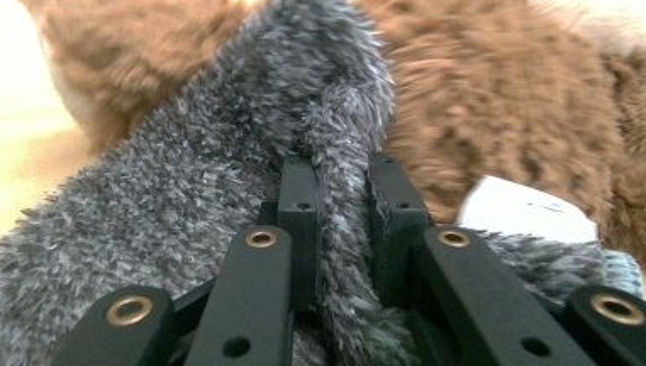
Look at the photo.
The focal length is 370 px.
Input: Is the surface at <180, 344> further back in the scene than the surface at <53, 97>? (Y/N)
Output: N
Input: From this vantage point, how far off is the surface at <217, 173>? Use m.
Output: 0.125 meters
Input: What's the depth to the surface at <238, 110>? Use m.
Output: 0.126 meters
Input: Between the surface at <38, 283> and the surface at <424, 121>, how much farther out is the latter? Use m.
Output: 0.041 meters
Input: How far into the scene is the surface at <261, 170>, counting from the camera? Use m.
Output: 0.125 meters
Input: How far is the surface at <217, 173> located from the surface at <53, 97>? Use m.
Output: 0.116 meters
